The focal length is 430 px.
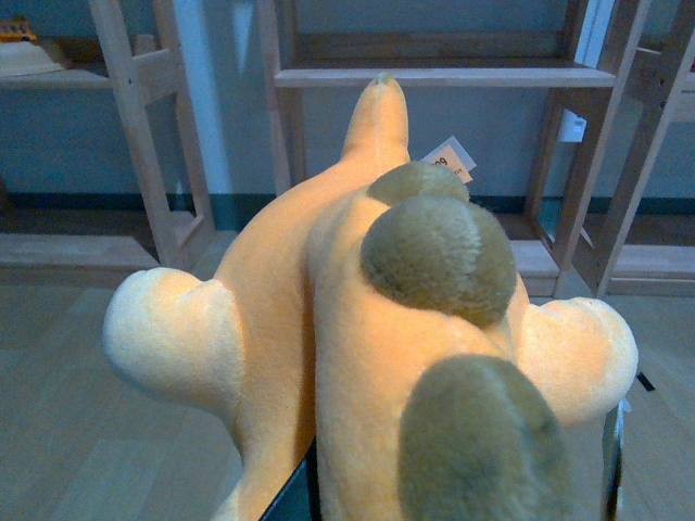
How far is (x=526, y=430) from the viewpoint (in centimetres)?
4.6

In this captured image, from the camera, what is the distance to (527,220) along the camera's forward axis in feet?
3.976

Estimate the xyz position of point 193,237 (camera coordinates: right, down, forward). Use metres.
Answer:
(-0.396, -0.072, 1.112)

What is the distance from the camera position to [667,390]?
2.522 ft

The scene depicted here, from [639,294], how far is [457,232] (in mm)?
1111

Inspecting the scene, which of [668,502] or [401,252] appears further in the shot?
[668,502]

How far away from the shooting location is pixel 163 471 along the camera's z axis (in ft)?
2.161

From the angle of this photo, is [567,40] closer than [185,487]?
No

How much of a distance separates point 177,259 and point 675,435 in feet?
3.414

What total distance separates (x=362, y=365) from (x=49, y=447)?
84.4 centimetres

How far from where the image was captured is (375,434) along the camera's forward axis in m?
0.057

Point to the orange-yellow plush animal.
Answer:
[325, 326]

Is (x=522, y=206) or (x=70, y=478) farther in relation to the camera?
(x=522, y=206)

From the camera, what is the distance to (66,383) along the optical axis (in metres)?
0.793

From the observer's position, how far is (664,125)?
2.594 ft

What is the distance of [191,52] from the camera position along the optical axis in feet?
3.325

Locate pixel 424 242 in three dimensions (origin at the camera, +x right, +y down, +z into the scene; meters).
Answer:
(0.011, -0.003, 0.061)

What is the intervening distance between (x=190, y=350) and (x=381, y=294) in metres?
0.082
